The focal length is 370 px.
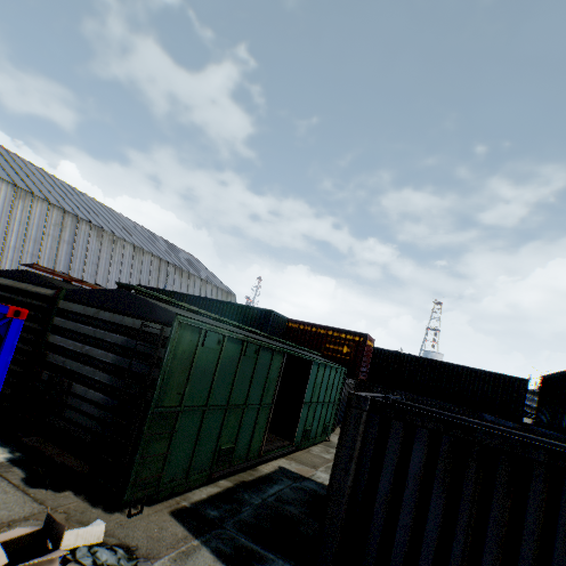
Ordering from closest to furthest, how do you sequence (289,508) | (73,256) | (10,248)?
(289,508) → (10,248) → (73,256)

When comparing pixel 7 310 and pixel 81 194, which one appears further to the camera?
pixel 81 194

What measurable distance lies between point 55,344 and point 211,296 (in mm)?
47285

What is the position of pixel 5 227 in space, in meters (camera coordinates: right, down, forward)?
(-22.01, -4.28, 28.27)

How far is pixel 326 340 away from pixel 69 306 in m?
18.4

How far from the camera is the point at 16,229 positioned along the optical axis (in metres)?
29.1

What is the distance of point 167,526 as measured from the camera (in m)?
5.82

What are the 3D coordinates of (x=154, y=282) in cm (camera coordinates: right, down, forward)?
(-1551, 9, 4335)

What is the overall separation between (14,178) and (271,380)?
1285 inches

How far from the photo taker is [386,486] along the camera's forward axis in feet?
14.6

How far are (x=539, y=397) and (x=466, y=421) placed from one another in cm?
1941

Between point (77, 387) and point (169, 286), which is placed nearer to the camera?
point (77, 387)

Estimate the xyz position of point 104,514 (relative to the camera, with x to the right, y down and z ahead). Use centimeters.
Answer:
(-298, 386, 568)

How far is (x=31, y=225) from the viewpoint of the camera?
99.2ft

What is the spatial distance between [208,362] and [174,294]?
20518 mm

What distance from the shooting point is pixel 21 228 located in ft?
96.5

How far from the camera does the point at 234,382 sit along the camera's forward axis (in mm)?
8254

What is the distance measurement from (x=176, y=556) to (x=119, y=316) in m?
4.11

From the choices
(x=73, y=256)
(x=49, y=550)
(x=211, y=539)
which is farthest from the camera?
(x=73, y=256)

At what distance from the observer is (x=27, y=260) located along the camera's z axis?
2961 centimetres

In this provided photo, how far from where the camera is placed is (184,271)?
48.9 metres

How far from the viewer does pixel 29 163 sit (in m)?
39.6

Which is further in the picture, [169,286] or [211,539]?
[169,286]
